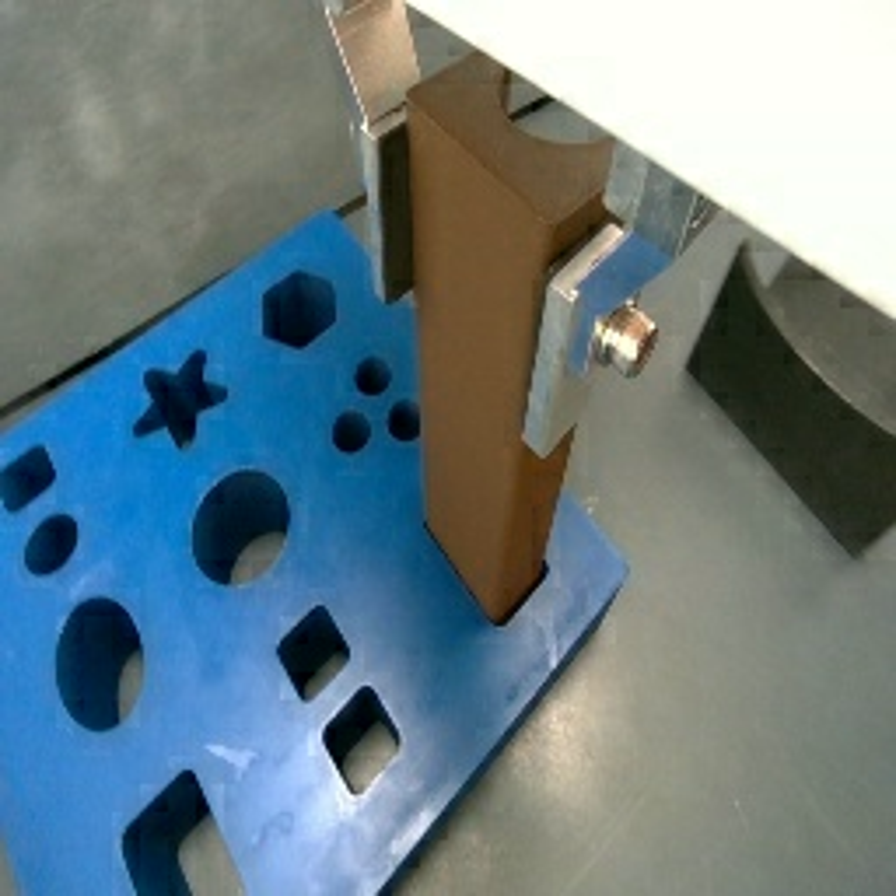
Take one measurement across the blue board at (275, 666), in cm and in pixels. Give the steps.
Actual size ≈ 23.2 cm
Opposite edges: (54, 401), (421, 842)
Apparent size = √((421 − 54)² + (842 − 401)²) = 574 px
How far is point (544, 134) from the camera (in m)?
0.432
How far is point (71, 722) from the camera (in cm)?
20.7
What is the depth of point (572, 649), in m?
0.225
